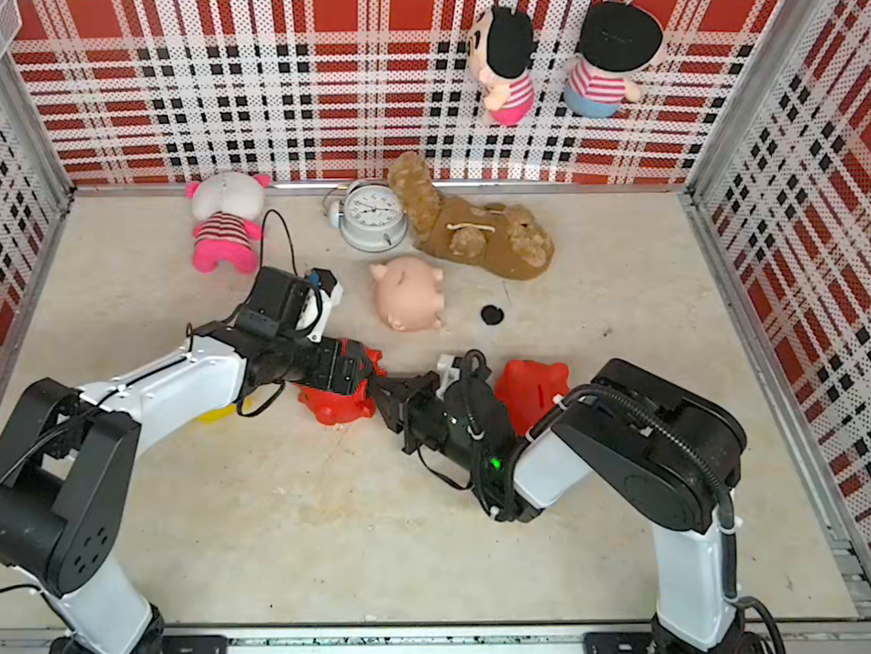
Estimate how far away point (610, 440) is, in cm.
54.2
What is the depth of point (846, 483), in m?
0.924
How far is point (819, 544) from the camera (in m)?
0.846
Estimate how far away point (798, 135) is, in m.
1.007
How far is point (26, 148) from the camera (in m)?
1.148
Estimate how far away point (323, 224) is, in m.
1.172
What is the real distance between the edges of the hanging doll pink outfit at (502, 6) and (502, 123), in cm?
16.6
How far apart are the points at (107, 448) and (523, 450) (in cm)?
42.7
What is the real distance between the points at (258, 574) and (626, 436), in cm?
50.3
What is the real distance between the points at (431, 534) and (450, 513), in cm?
3.5
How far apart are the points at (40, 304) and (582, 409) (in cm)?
87.0
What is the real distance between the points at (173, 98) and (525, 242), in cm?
62.9
